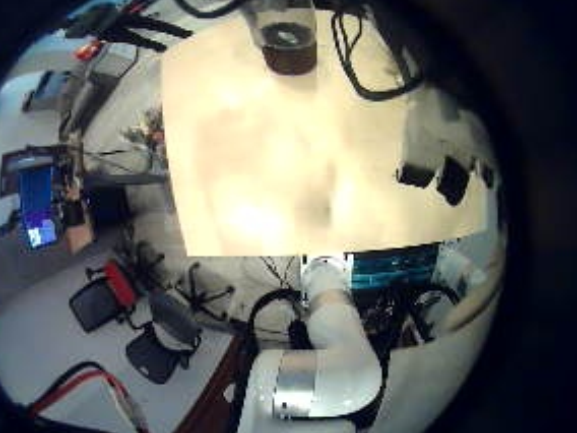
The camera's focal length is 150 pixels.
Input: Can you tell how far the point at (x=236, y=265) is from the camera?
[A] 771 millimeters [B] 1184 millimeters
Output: B
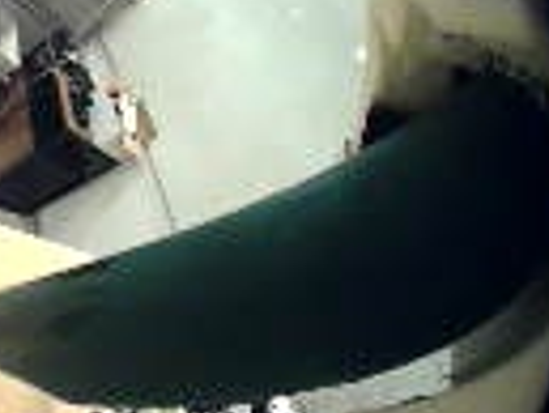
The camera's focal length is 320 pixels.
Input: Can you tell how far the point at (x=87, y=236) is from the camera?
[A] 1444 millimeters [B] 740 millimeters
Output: A
